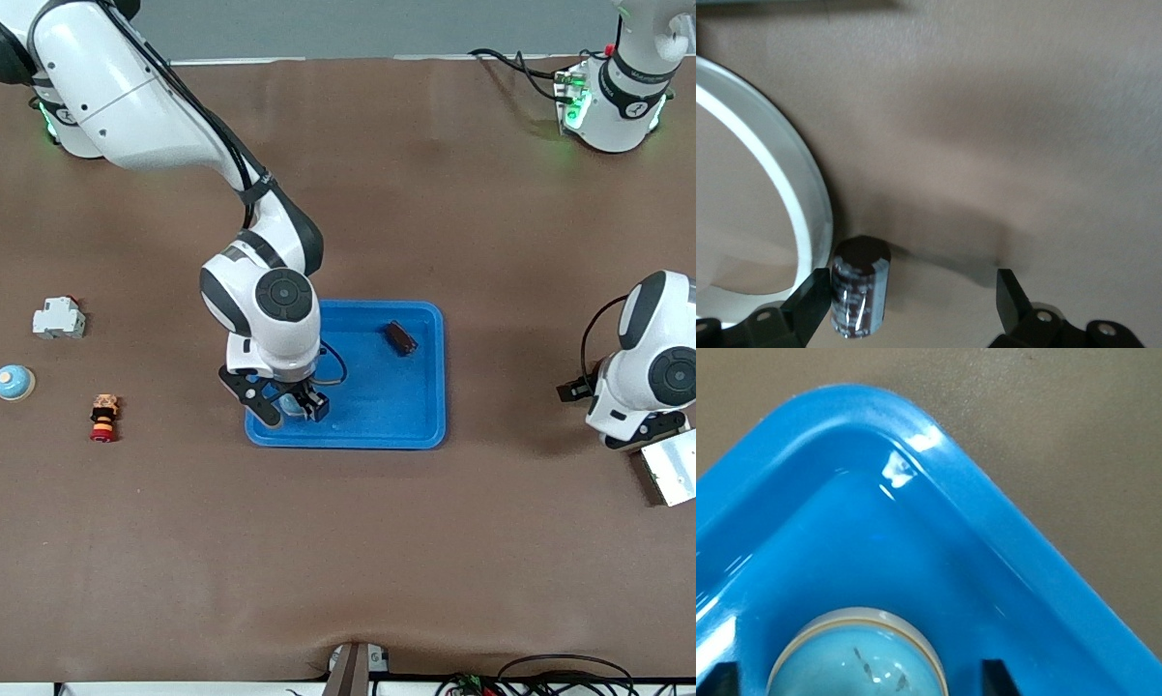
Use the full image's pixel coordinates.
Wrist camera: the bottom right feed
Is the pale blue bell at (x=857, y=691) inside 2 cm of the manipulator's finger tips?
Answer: No
